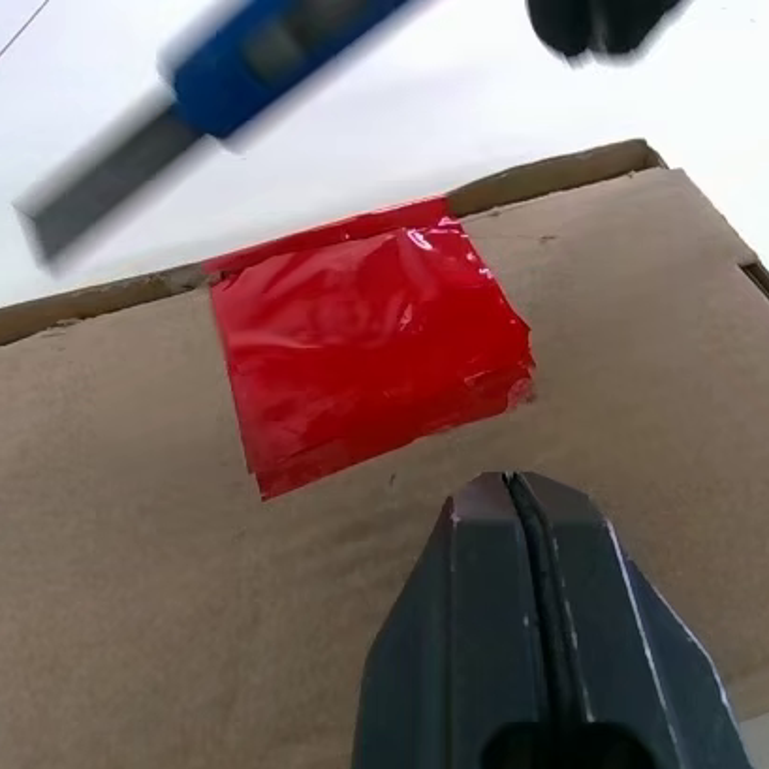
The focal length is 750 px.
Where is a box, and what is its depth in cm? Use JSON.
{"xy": [111, 643], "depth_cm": 9.6}
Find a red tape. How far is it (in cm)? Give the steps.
Location: (371, 333)
Endpoints: (232, 382), (501, 292)
Span in pixels = √((501 - 232)² + (382 - 292)²) = 284 px
True span ≈ 4.7 cm
Distance from the camera = focal length × true span / span in pixels = 750 × 4.7 / 284 = 12.4 cm
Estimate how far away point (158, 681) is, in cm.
9.3
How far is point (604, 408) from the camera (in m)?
0.114
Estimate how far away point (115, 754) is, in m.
0.088
